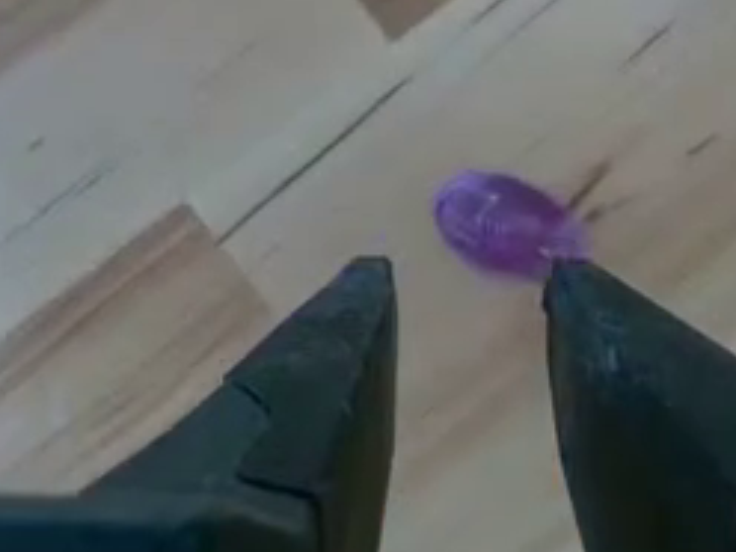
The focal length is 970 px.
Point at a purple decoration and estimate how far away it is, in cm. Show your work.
Position in the image: (508, 227)
Opposite edges: (488, 268), (530, 186)
Size in the image = sqrt((530 - 488)^2 + (268 - 186)^2) = 92 px
Actual size ≈ 1.4 cm
Distance from the camera = focal length * actual size / size in the image = 970 * 1.4 / 92 = 14.8 cm
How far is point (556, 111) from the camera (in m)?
0.151
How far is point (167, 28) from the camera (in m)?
0.145
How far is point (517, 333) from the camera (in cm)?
15.3
